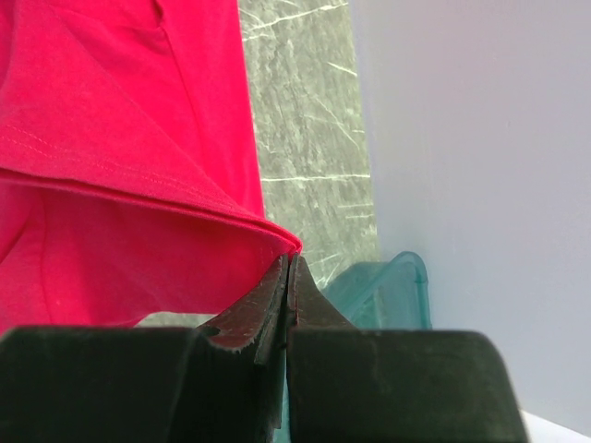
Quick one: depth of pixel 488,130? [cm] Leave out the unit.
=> 43.6
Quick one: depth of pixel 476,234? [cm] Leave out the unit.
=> 49.3
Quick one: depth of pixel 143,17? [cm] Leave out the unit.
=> 29.2
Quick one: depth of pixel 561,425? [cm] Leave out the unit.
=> 50.8
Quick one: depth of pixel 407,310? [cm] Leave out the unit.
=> 59.5
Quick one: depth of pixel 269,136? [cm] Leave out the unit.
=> 40.9
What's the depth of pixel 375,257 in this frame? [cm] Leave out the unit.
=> 60.3
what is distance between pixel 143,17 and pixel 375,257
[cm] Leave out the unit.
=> 45.9
